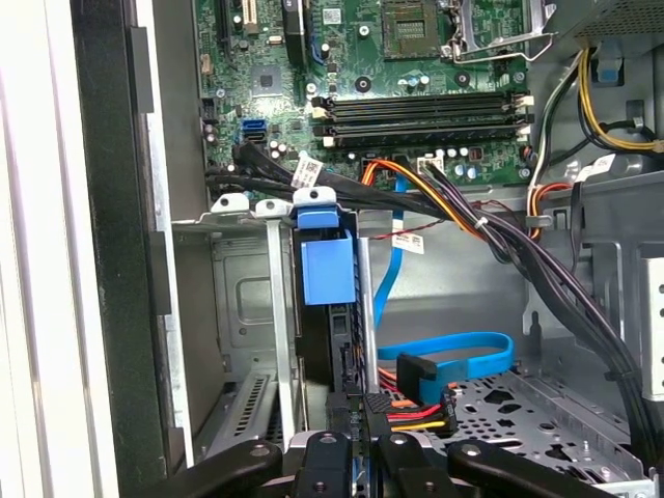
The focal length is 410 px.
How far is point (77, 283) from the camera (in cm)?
32.3
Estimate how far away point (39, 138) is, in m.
0.32
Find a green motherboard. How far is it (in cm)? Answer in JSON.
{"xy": [371, 49], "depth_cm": 30.4}
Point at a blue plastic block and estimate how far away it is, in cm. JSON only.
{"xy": [328, 269], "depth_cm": 16.9}
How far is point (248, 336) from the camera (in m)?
0.32
